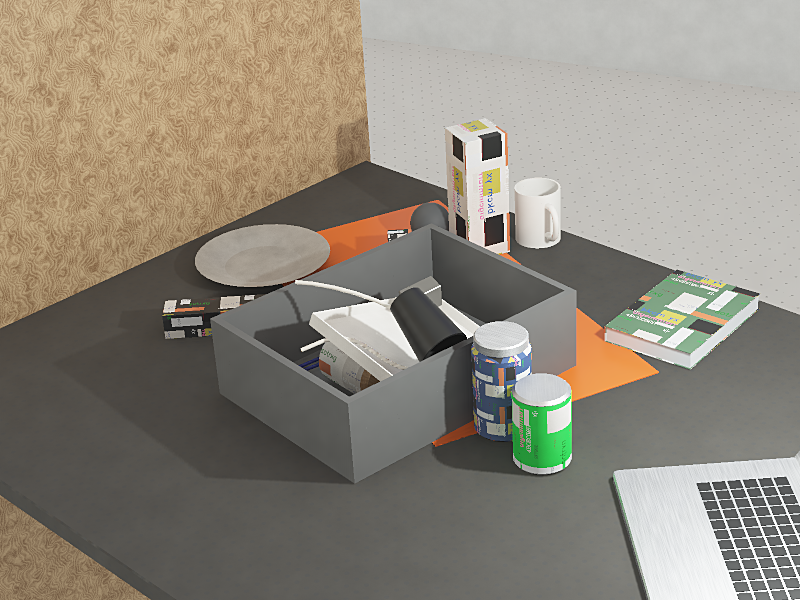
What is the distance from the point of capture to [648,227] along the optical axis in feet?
13.902

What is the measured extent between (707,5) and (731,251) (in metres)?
1.254

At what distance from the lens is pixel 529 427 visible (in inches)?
76.01

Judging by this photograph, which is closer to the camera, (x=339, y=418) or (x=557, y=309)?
(x=339, y=418)

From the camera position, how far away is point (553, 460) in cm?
195.1

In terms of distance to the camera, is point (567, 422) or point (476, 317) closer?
point (567, 422)

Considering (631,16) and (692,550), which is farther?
(631,16)

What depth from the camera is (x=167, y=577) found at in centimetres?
182.8

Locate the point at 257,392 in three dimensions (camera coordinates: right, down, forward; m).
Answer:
(-0.191, 0.124, 2.086)

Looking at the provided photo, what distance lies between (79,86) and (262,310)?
48.0cm

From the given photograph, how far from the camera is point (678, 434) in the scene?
2.028 m

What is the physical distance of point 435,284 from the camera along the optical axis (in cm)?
219.1

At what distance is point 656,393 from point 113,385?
2.493ft

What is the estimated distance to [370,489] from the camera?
195.9 cm

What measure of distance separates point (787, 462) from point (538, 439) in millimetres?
312

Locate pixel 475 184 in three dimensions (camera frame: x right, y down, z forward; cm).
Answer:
(11.7, -17.9, 241.5)

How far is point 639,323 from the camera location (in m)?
2.228
